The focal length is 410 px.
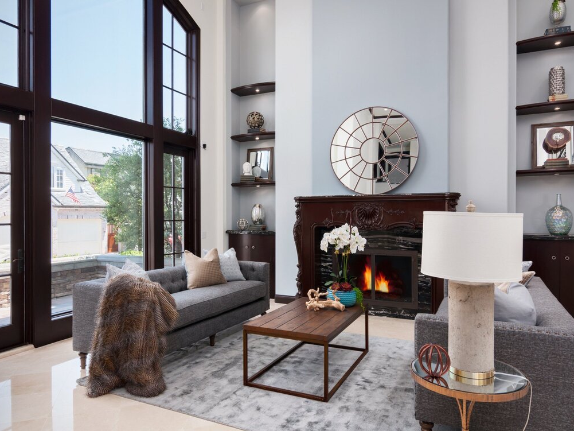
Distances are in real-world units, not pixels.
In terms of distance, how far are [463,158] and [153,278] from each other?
3554mm

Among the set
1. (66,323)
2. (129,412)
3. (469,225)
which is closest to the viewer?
(469,225)

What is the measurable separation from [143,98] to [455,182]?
3.82m

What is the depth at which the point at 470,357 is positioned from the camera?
1737 millimetres

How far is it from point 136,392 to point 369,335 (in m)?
2.24

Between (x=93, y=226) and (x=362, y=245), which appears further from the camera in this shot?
(x=93, y=226)

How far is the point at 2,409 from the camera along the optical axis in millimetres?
2487

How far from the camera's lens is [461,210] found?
467 cm

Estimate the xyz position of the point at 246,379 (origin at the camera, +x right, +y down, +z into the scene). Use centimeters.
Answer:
(-28, 113, 284)

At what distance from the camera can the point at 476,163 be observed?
460 cm

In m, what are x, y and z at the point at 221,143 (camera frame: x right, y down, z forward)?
(-0.98, -1.08, 6.12)

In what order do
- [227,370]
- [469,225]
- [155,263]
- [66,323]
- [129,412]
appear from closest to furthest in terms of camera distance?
1. [469,225]
2. [129,412]
3. [227,370]
4. [66,323]
5. [155,263]

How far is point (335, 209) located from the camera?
4.95 metres

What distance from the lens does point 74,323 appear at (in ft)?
10.3

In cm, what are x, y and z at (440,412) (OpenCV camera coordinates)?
(76, 98, 205)

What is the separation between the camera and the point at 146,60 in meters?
5.00

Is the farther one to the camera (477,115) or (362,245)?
(477,115)

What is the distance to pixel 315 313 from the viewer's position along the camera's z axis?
10.6 feet

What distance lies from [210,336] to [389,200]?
243cm

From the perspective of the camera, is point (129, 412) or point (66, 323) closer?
point (129, 412)

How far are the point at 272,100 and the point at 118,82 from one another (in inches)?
91.7

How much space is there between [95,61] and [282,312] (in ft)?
10.9

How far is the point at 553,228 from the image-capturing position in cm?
442
